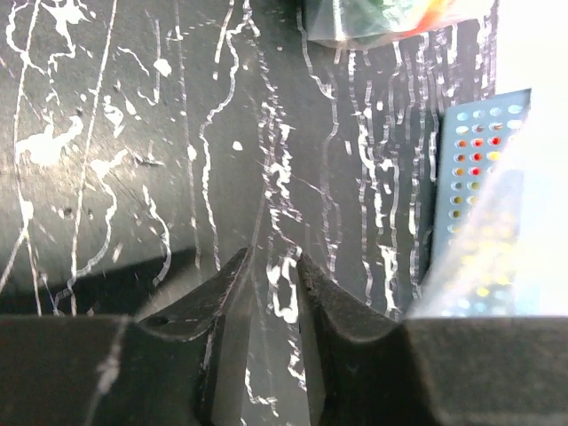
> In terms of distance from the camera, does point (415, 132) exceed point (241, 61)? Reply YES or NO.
YES
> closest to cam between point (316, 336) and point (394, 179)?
Point (316, 336) is closest.
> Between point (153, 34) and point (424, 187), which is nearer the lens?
It's point (153, 34).
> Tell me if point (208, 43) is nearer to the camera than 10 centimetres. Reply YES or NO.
NO
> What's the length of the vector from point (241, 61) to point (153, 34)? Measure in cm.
4.6 centimetres
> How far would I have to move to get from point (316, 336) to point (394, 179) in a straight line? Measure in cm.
Around 24.7 centimetres, point to point.
